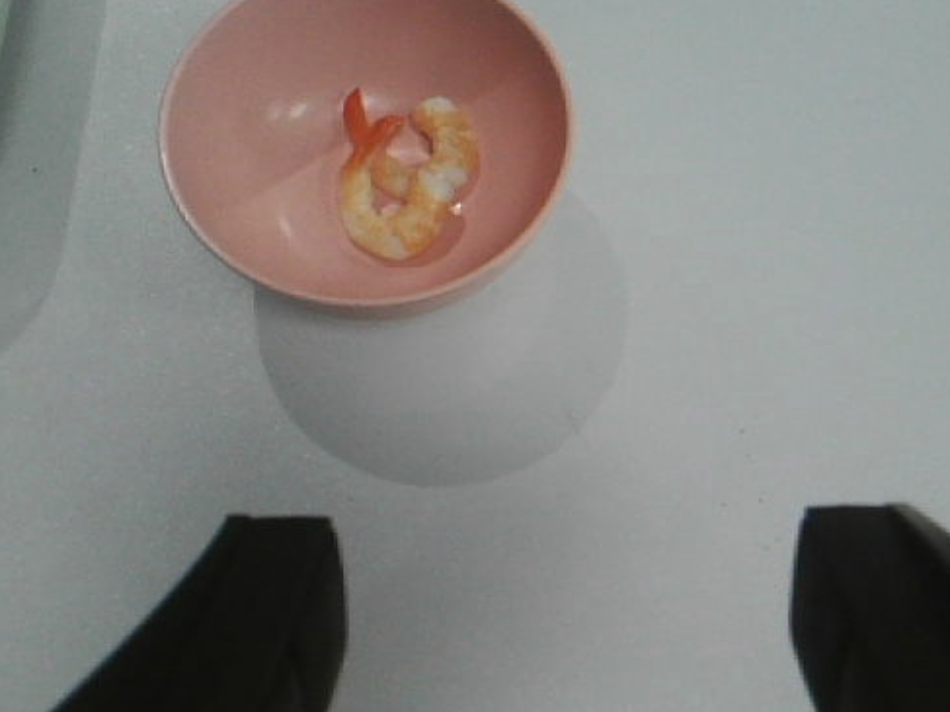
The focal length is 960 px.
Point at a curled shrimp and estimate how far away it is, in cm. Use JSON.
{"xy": [393, 233], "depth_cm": 35.3}
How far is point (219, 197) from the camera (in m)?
0.328
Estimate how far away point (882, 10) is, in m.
0.426
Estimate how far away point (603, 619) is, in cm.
32.2
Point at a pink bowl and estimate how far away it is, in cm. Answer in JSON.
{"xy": [254, 145], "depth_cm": 35.1}
